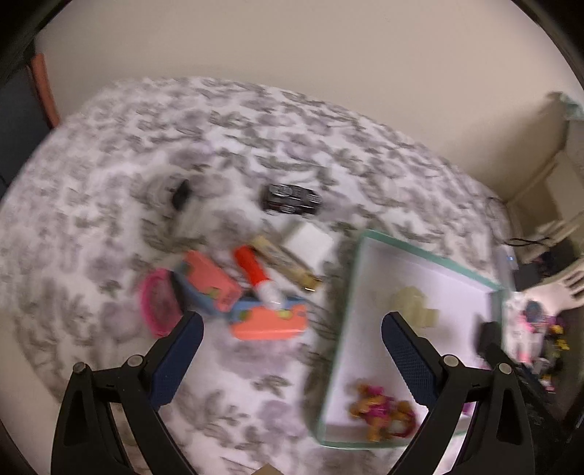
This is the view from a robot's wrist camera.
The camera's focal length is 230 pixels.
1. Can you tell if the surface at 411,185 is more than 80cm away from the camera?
no
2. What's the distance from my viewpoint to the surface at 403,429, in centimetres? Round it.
approximately 15cm
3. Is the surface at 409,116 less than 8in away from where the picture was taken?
no
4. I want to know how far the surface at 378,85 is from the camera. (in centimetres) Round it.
approximately 35cm
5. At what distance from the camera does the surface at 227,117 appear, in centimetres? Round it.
approximately 34cm
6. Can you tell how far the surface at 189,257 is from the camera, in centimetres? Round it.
approximately 21cm
